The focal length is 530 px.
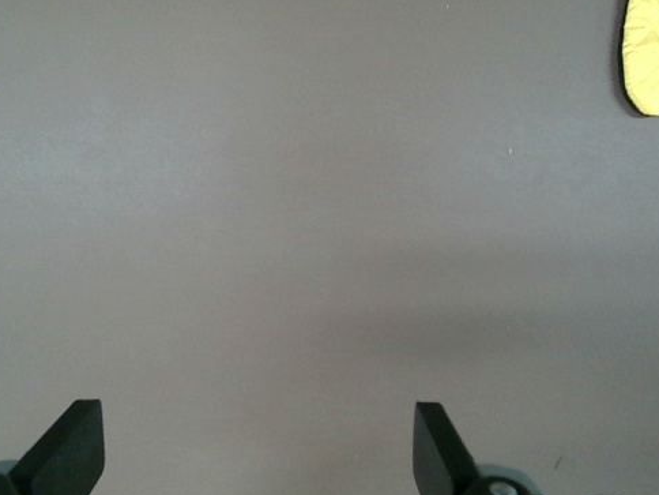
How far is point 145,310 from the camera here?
1.951 feet

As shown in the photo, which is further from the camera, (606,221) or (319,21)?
(606,221)

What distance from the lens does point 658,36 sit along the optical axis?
24.26 inches

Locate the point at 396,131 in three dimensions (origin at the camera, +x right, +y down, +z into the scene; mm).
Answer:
(76, -133, 607)

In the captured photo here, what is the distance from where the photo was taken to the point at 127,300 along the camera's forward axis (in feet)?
1.941

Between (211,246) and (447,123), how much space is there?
30.4cm

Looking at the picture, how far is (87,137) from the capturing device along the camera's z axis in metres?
0.571

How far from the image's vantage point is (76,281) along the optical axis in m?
0.584

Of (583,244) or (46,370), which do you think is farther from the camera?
(583,244)

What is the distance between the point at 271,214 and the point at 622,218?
41.4cm

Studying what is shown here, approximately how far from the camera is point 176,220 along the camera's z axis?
1.934 feet

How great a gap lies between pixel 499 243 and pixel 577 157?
136 millimetres

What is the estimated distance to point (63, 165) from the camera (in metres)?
0.571

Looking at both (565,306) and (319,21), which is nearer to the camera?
(319,21)

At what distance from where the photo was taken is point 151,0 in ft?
1.858

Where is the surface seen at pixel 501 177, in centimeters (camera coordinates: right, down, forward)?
(19.8, -8.1, 62.4)

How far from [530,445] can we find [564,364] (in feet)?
0.345

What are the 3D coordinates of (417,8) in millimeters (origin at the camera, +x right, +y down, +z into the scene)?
(99, -271, 598)

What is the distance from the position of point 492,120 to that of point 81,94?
1.537 feet

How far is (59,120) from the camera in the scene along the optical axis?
22.31 inches

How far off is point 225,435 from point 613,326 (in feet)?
1.571
